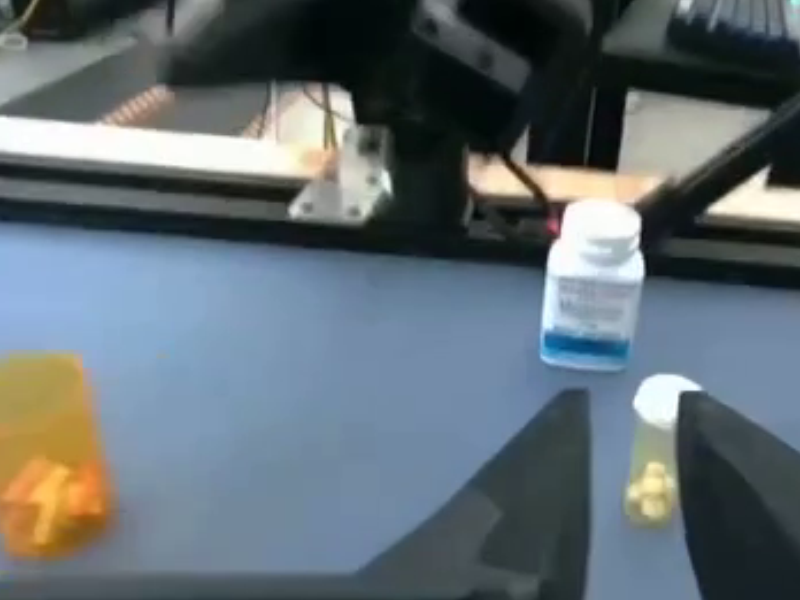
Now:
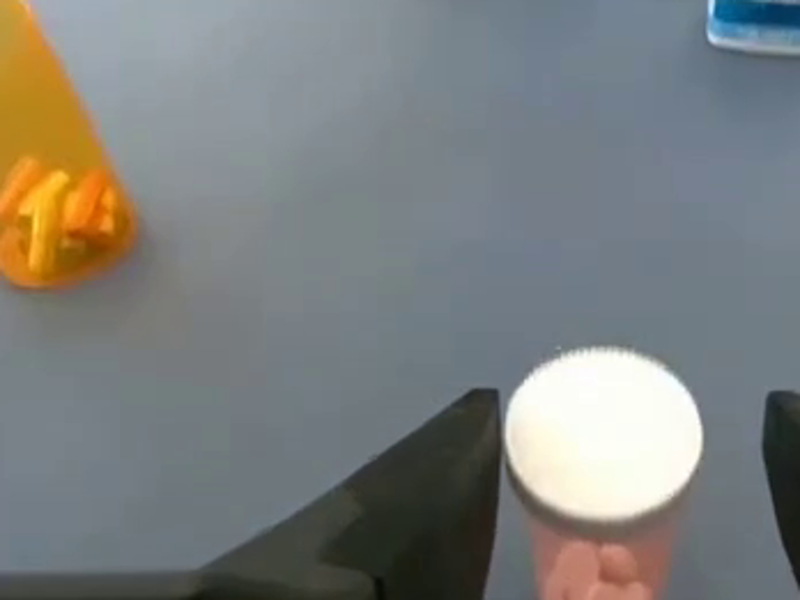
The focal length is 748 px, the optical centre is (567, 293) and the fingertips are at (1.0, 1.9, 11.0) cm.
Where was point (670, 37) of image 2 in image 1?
[513, 351]
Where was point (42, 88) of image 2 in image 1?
[72, 416]
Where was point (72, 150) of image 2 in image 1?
[80, 455]
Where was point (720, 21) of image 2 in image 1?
[548, 348]
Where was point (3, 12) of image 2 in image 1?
[64, 371]
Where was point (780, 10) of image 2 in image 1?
[587, 343]
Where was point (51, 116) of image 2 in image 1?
[73, 433]
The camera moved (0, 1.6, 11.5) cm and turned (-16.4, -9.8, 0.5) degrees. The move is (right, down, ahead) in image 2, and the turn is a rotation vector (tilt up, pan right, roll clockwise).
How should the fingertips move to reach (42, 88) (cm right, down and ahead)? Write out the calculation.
Same point in image 1: (72, 416)
Lens distortion: small
With the camera's turn undone = (72, 416) rotated by (16.4, 9.8, -0.5) degrees = (241, 202)
Disparity in x = 241 − 42 = 199 px
Pixels from centre = 241 − 567 = -326 px
Depth = (focal length × move right − pixels from centre × move ahead) ÷ disparity = (748 × 0 − (-326) × 11.5) ÷ 199 = (0 − (-3749)) ÷ 199 = 3749 ÷ 199 = 18.8 cm
Right of the camera ≈ -13.4 cm
Down from the camera ≈ -5.2 cm
From the fingertips = (right, down, depth) − fingertips = (-13.4, -5.2, 18.8) − (1.0, 1.9, 11.0) = (-14.4, -7.1, 7.8) cm
Between the fingers? no
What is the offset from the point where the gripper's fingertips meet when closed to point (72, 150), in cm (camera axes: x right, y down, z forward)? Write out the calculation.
Same point in image 1: (80, 455)
Lens distortion: small
With the camera's turn undone = (80, 455) rotated by (16.4, 9.8, -0.5) degrees = (253, 237)
Disparity in x = 253 − 72 = 181 px
Pixels from centre = 253 − 567 = -314 px
Depth = (focal length × move right − pixels from centre × move ahead) ÷ disparity = (748 × 0 − (-314) × 11.5) ÷ 181 = (0 − (-3611)) ÷ 181 = 3611 ÷ 181 = 20.0 cm
Right of the camera = (x − centre x) × depth ÷ focal length = (72 − 567) × 20.0 ÷ 748 = -13.2 cm
Down from the camera = (y − centre y) × depth ÷ focal length = (150 − 293) × 20.0 ÷ 748 = -3.8 cm
From the fingertips = (right, down, depth) − fingertips = (-13.2, -3.8, 20.0) − (1.0, 1.9, 11.0) = (-14.2, -5.7, 9.0) cm
Between the fingers? no
